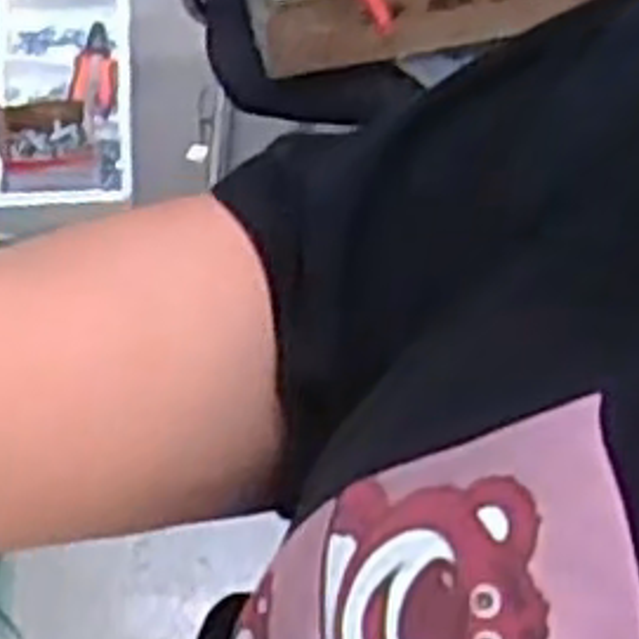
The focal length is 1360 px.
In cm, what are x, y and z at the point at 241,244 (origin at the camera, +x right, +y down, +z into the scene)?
(-2.1, -2.0, 36.1)

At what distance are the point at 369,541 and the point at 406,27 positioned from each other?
0.98m

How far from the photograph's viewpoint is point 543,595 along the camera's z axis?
24.2cm

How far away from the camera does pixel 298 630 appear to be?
278 millimetres

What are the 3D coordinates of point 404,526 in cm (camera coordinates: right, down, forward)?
(1.6, 3.9, 26.3)

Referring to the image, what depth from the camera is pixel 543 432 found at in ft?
0.82

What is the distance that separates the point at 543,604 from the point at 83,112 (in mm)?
1392

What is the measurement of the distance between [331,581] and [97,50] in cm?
146.0

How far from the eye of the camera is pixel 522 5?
120.2cm

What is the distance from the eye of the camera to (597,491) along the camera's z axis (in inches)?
9.41

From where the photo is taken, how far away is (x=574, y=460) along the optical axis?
242mm

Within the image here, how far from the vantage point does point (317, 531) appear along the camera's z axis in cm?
28.7

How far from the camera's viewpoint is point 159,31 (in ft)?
5.66

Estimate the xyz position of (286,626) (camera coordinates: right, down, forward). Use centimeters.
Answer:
(-0.7, 6.2, 28.4)

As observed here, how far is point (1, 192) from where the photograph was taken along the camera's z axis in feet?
5.00

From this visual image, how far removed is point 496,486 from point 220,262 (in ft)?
0.42
